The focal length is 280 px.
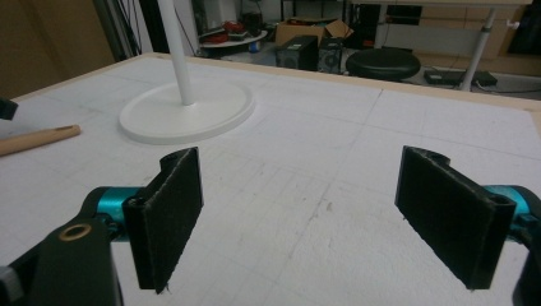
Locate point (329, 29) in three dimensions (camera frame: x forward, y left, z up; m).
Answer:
(2.573, -0.553, 1.141)

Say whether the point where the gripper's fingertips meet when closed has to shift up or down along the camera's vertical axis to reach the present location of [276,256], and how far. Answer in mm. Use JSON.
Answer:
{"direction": "down", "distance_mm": 77}

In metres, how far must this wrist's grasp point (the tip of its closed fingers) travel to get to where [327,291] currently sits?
0.128

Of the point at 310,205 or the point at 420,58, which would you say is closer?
the point at 310,205

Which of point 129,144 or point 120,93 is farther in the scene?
point 120,93

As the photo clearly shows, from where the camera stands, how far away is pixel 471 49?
5.502 feet

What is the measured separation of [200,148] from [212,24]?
343.5cm

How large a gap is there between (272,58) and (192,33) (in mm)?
829

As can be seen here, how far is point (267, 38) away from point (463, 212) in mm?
3657

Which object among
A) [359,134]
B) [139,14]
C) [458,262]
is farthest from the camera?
[139,14]

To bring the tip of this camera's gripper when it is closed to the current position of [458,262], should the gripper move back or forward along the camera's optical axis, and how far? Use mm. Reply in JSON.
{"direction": "back", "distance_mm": 39}

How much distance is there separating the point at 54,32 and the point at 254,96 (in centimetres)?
182.8

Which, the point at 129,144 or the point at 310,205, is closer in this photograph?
the point at 310,205

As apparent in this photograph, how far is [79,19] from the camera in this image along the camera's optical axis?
1730mm

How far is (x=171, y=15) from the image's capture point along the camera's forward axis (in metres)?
0.370

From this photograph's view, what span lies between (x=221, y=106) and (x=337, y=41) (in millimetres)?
1759

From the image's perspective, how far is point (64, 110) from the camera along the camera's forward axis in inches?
18.76

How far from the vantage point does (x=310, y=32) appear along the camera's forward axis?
2646mm

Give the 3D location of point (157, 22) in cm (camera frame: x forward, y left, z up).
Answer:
(139.8, 57.2, 66.0)

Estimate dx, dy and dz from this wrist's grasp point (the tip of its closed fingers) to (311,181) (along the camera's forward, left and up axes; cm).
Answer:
(17.8, -3.4, -2.4)

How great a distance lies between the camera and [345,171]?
0.988 ft

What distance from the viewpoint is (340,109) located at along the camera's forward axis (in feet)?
1.376

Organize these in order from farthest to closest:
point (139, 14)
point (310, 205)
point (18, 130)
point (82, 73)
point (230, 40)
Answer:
point (230, 40) > point (82, 73) > point (139, 14) > point (18, 130) > point (310, 205)

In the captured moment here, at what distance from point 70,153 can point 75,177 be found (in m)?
0.063

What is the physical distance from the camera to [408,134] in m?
0.353

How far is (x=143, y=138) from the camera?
0.369m

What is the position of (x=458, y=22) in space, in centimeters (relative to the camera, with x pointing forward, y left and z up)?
(193.8, -132.7, 91.8)
